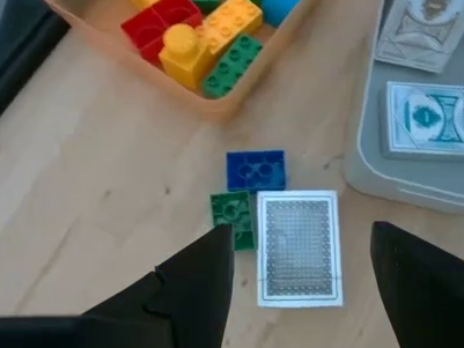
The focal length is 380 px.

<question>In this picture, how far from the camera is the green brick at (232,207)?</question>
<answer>11.9 inches</answer>
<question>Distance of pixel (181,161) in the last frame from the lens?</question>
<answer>13.2 inches</answer>
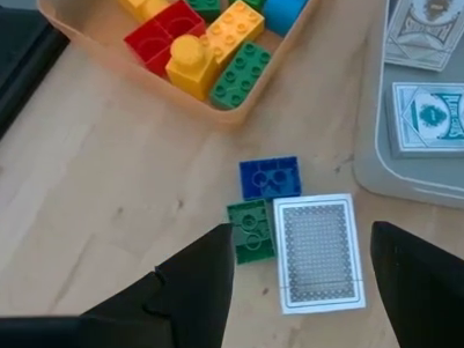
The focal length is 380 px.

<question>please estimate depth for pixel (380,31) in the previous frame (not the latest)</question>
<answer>12.6 inches</answer>
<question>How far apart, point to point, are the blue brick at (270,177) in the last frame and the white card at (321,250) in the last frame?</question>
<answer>2.8 inches</answer>
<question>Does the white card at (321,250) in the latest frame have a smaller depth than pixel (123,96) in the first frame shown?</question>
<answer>yes</answer>
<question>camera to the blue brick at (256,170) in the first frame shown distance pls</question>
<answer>12.2 inches</answer>
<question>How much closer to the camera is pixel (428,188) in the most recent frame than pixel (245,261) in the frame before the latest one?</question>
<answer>2.3 inches</answer>
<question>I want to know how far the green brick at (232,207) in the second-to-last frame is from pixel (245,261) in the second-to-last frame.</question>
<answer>1.9 inches</answer>
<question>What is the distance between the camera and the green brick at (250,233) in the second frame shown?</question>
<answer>11.6 inches</answer>
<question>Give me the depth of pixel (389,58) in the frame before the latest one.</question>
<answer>13.0 inches</answer>
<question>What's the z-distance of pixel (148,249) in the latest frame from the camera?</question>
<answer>12.5 inches</answer>
